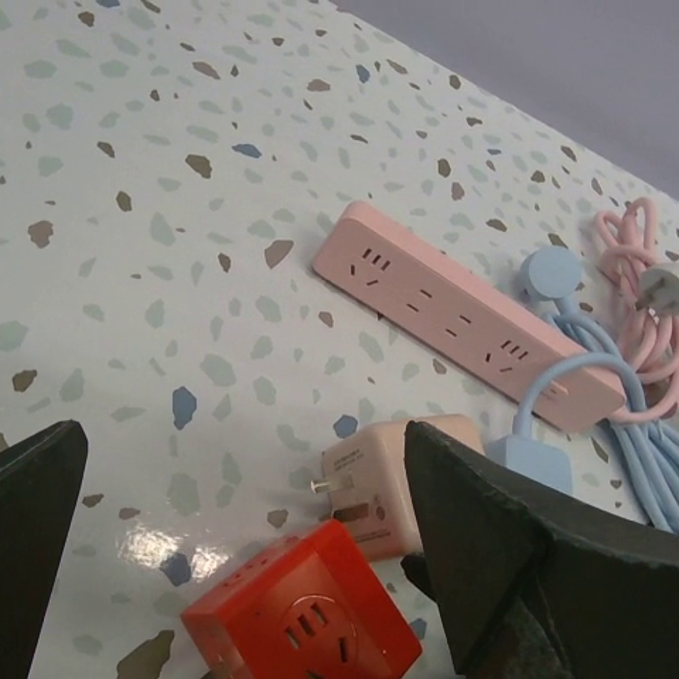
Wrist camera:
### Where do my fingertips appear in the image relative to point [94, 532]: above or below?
In the image, the fingertips are above point [94, 532].

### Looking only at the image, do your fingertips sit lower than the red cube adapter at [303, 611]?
No.

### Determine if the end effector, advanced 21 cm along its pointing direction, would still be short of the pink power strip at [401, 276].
No

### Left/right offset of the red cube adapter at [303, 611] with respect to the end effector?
Estimate: 0.7 in right.

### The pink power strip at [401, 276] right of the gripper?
Yes

